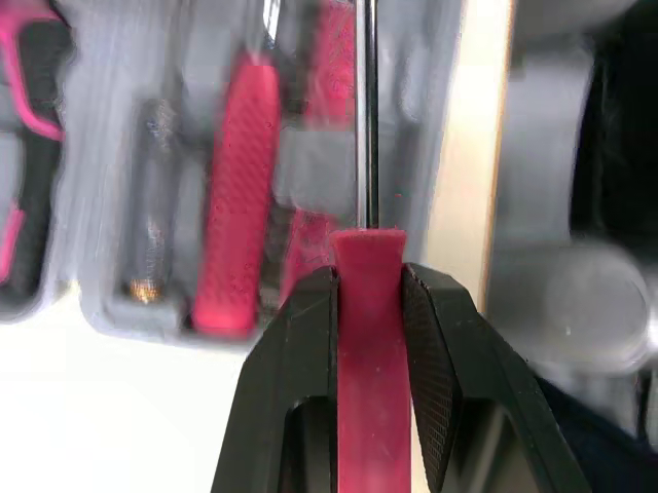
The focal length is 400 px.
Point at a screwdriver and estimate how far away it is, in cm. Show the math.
Position in the image: (156, 156)
Edge pixels: (135, 149), (179, 152)
Size in pixels = sqrt((179 - 135)^2 + (152 - 149)^2) = 44 px
Real size: about 1.5 cm
Distance from the camera = focal length * real size / size in pixels = 400 * 1.5 / 44 = 13.6 cm
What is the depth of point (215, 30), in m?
0.147
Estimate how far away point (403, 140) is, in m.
0.158
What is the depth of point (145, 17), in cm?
14.1
